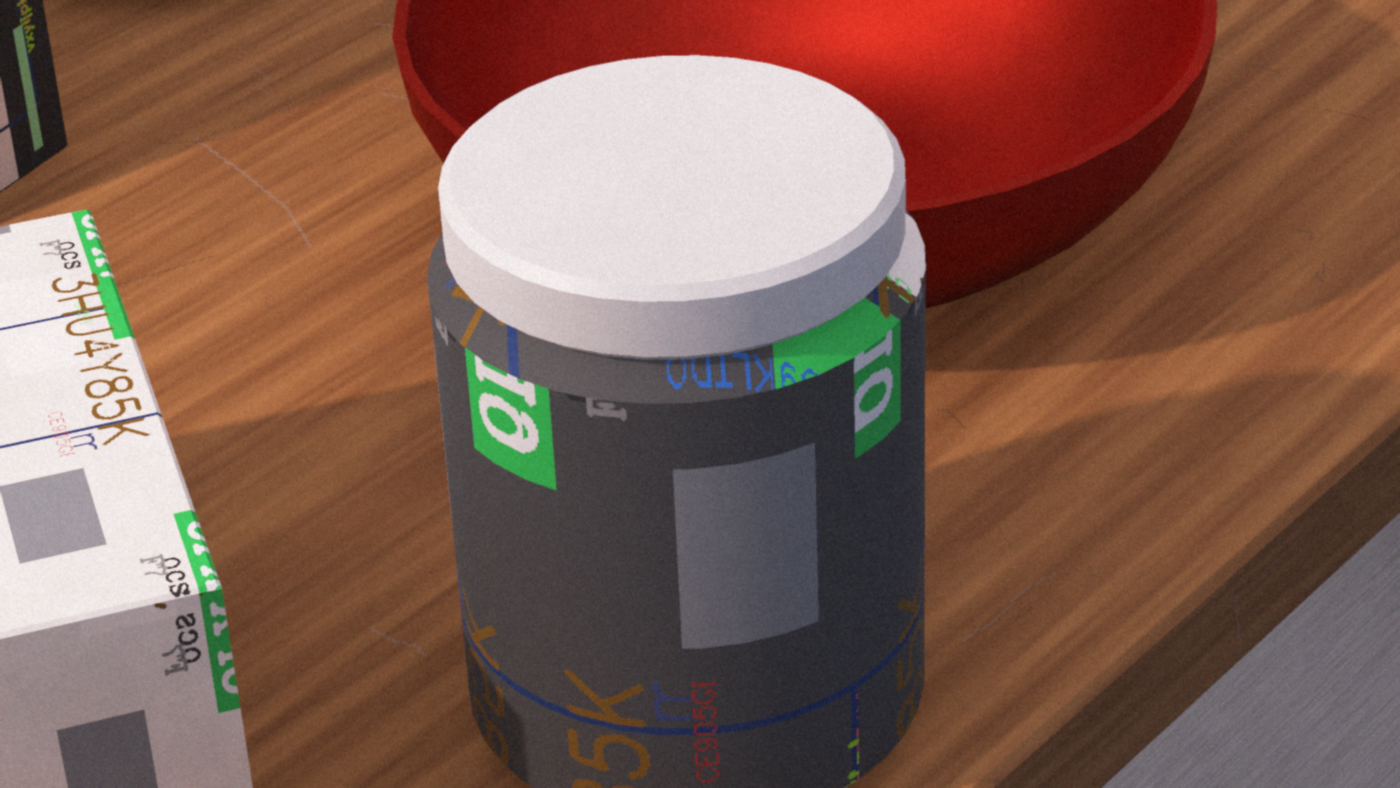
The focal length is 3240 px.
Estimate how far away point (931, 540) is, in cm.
67.0
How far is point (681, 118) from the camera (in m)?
0.58
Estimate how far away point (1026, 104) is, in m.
0.79
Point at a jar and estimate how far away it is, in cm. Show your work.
Position in the image: (684, 427)
Endpoints: (442, 422), (924, 422)
Span in pixels = 924 - 442 = 482 px
Actual span: about 8.6 cm
Depth = focal length * actual span / span in pixels = 3240 * 8.6 / 482 = 57.8 cm
